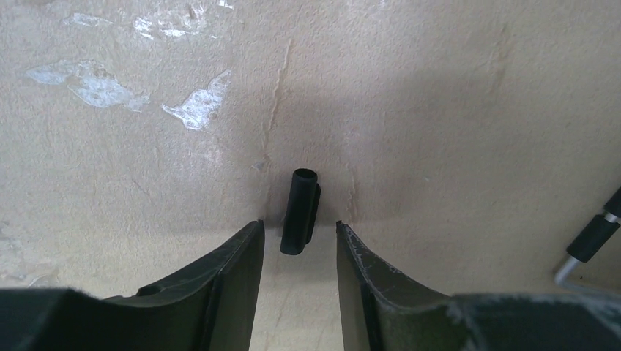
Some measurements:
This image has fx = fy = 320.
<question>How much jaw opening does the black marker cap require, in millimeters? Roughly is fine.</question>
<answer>about 15 mm</answer>
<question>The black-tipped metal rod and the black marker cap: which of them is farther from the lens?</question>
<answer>the black-tipped metal rod</answer>
